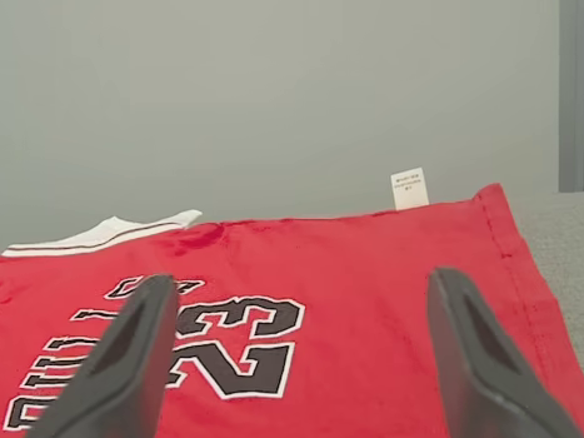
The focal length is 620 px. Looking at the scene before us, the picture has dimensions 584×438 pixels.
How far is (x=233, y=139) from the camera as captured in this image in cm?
80.2

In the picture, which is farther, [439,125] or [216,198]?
[216,198]

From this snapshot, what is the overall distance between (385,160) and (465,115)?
0.360 ft

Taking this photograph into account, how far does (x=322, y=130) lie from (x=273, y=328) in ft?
1.54

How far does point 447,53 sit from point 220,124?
29.0 cm

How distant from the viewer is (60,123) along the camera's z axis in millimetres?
833

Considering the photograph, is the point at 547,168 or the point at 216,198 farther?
the point at 216,198

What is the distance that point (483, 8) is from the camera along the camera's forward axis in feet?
2.26

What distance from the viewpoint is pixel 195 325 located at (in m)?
0.36

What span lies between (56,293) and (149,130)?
1.383 ft

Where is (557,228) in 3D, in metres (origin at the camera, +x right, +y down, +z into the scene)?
(0.180, 0.007, 0.418)

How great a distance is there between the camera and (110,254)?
0.48 metres

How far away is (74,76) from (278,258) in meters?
0.51

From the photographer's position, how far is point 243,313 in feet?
1.19

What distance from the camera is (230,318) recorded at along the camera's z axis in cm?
36.4

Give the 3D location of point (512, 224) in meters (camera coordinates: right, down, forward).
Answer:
(0.147, 0.004, 0.411)

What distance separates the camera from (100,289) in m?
0.43

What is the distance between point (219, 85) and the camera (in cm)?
77.5

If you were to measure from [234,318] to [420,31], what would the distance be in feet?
1.56

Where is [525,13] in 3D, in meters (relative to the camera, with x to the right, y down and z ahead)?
(0.257, -0.226, 0.684)
